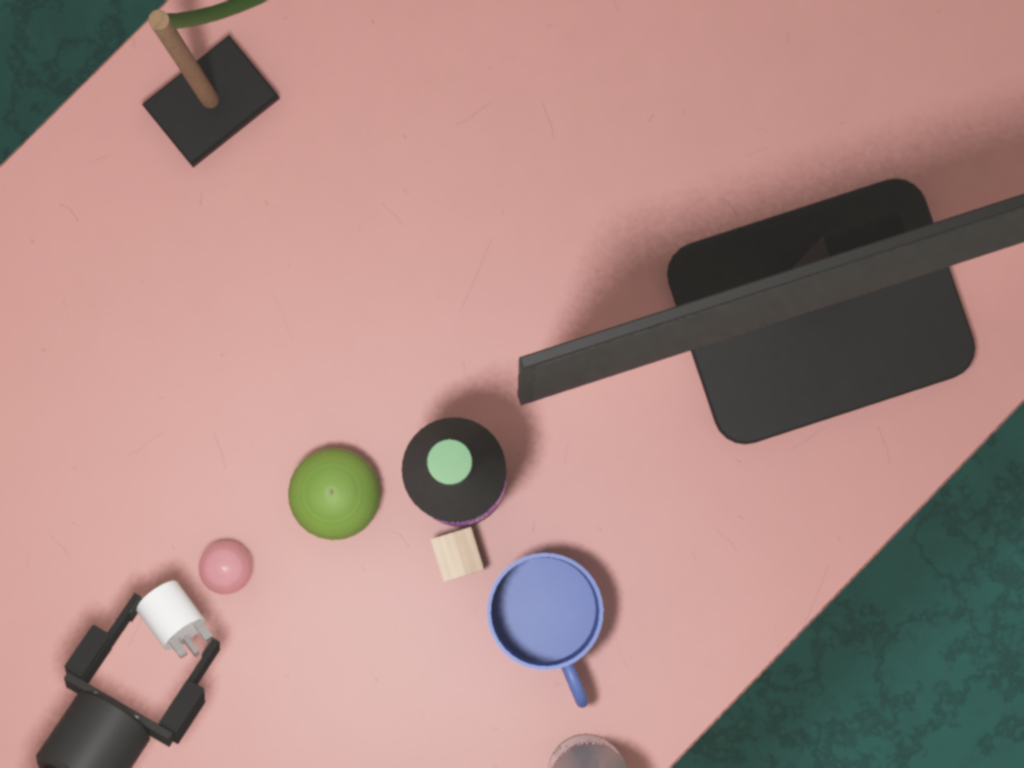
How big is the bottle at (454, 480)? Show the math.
True size ≈ 7.8 cm
Endpoints: (454, 417), (454, 525)
Size in the image = 525 - 417 = 108 px
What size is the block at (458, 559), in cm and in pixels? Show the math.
True size ≈ 3.4 cm
Endpoints: (451, 533), (463, 575)
Size in the image = sqrt((463 - 451)^2 + (575 - 533)^2) = 44 px
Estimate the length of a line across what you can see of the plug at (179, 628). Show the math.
True size ≈ 5.9 cm
Endpoints: (152, 590), (199, 654)
Size in the image = sqrt((199 - 152)^2 + (654 - 590)^2) = 79 px
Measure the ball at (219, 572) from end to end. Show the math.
True size ≈ 4.2 cm
Endpoints: (206, 586), (244, 548)
Size in the image = sqrt((244 - 206)^2 + (586 - 548)^2) = 54 px
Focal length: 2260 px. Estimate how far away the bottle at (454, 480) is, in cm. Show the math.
Depth = focal length * true size / size in the image = 2260 * 7.8 / 108 = 163.2 cm
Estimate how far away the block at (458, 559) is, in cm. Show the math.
Depth = focal length * true size / size in the image = 2260 * 3.4 / 44 = 174.6 cm
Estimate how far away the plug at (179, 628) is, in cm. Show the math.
Depth = focal length * true size / size in the image = 2260 * 5.9 / 79 = 168.8 cm
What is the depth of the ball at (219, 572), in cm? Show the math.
Depth = focal length * true size / size in the image = 2260 * 4.2 / 54 = 175.8 cm
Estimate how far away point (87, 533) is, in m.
1.823
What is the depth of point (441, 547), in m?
1.774
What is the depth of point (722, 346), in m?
1.826
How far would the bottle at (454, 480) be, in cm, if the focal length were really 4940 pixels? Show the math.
Depth = focal length * true size / size in the image = 4940 * 7.8 / 108 = 356.8 cm
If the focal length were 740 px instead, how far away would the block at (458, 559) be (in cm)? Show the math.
Depth = focal length * true size / size in the image = 740 * 3.4 / 44 = 57.2 cm
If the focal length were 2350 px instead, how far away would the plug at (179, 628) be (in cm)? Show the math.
Depth = focal length * true size / size in the image = 2350 * 5.9 / 79 = 175.5 cm
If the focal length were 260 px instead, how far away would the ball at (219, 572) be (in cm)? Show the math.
Depth = focal length * true size / size in the image = 260 * 4.2 / 54 = 20.2 cm
